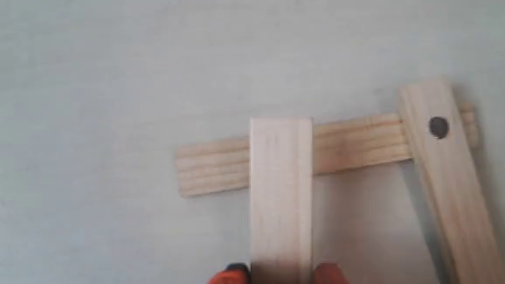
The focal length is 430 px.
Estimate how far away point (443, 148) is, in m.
0.145
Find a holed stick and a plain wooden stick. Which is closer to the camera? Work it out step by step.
Holed stick: pixel (460, 236), depth ≈ 14.1 cm
Plain wooden stick: pixel (281, 195), depth ≈ 10.6 cm
Compare the depths: 10.6 < 14.1
Closer to the camera: plain wooden stick
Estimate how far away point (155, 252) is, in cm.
14.6
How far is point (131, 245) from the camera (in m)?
0.146
